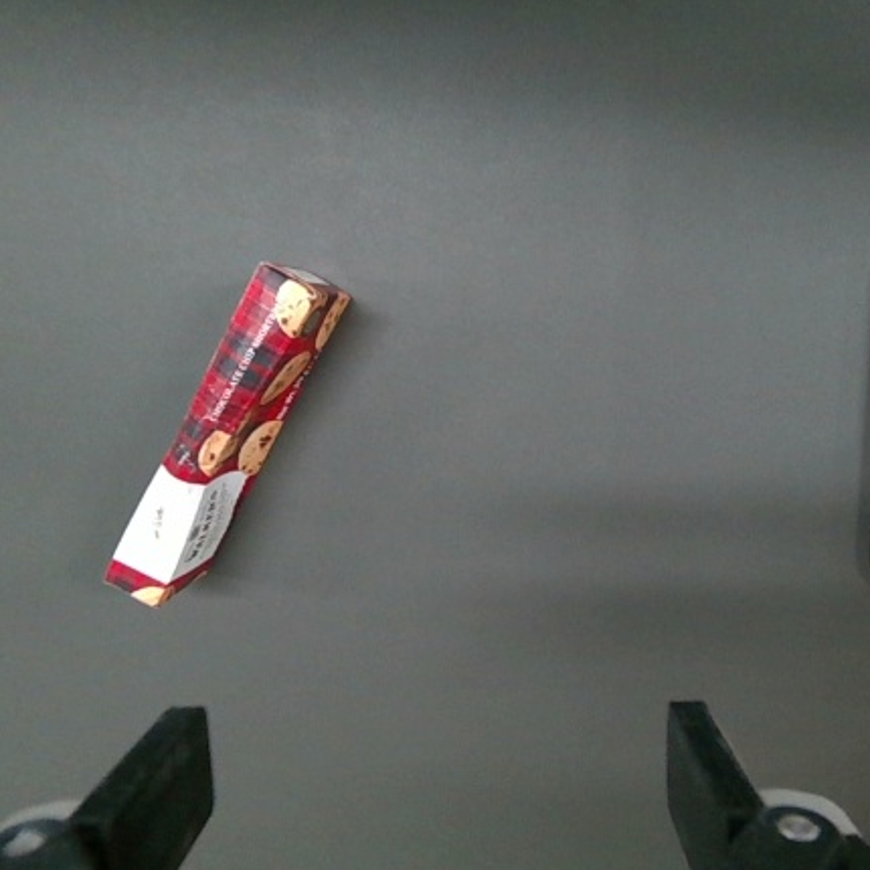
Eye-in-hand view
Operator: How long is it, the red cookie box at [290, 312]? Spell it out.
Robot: Two hundred twenty-five millimetres.
